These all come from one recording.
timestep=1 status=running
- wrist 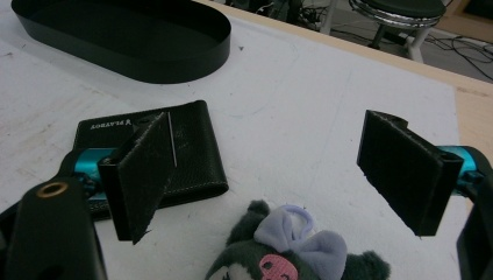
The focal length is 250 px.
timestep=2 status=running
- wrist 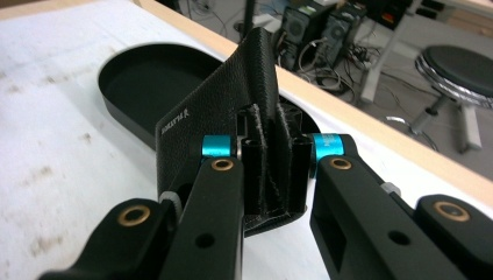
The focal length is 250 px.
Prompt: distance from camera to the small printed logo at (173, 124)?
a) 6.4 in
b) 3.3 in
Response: a) 6.4 in

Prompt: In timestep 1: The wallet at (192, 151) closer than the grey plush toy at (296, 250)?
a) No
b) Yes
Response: a) No

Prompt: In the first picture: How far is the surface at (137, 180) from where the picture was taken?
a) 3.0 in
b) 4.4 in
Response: a) 3.0 in

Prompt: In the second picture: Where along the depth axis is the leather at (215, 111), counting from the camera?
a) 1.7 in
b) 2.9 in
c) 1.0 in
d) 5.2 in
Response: d) 5.2 in

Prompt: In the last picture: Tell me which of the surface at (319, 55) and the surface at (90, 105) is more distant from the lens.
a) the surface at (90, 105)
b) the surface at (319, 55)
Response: b) the surface at (319, 55)

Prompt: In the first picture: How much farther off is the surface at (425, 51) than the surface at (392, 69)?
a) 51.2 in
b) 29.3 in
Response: a) 51.2 in

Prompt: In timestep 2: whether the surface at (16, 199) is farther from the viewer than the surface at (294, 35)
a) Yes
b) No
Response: b) No

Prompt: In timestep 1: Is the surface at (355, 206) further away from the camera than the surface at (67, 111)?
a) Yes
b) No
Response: b) No

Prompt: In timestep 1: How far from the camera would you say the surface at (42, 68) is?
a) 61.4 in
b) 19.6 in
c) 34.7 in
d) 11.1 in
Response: d) 11.1 in

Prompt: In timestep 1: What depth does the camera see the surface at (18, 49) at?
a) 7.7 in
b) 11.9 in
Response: b) 11.9 in

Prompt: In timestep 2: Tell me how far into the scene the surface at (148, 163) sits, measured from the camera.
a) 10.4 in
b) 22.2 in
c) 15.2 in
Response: a) 10.4 in

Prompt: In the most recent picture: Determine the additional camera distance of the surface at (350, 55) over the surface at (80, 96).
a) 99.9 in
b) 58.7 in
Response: b) 58.7 in

